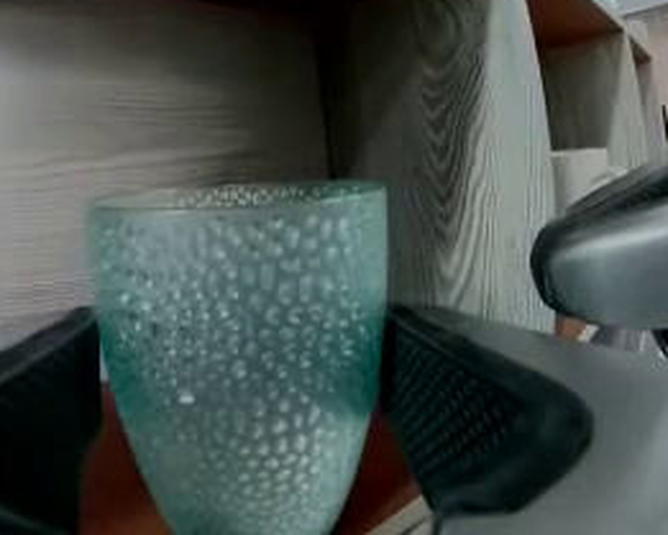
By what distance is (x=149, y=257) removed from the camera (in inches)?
2.40

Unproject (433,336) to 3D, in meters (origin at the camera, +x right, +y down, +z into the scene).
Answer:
(0.019, 0.014, 0.080)

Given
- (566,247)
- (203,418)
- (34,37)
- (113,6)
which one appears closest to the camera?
(203,418)

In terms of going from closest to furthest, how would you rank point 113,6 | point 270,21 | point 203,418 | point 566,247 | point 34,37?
point 203,418
point 566,247
point 34,37
point 113,6
point 270,21

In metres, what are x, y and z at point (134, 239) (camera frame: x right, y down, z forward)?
(-0.033, -0.003, 0.061)

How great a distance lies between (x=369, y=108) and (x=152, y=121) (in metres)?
0.123

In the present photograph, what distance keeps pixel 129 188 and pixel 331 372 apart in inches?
5.80

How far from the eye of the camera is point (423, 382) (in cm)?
8.3

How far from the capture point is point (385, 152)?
0.700 ft

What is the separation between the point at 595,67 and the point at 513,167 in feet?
1.041

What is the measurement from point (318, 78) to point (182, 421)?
225mm

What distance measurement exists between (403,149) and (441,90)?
0.128ft

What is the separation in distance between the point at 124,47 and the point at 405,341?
181 mm

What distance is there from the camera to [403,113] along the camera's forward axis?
0.196 meters

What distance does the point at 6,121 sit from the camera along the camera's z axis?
12.5 cm

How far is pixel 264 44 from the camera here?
205 millimetres

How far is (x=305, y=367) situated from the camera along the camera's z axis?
0.241ft

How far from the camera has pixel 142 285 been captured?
0.063m

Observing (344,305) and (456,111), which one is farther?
(456,111)

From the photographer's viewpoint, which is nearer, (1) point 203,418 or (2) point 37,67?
(1) point 203,418

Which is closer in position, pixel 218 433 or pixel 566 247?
pixel 218 433

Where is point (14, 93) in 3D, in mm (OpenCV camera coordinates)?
(-143, -69, 123)

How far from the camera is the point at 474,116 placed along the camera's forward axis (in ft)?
0.546
